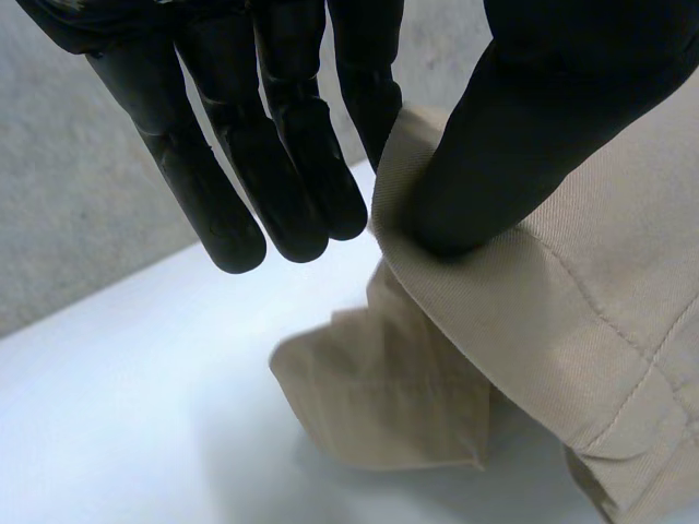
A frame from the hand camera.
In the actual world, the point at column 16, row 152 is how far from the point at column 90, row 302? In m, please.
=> 0.20 m or so.
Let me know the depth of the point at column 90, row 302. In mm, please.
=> Looks like 568 mm.
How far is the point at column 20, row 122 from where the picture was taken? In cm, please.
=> 50 cm from the camera.
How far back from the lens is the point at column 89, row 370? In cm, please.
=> It's about 42 cm away.
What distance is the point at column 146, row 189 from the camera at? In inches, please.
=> It's about 23 in away.
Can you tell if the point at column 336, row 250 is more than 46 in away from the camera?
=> no
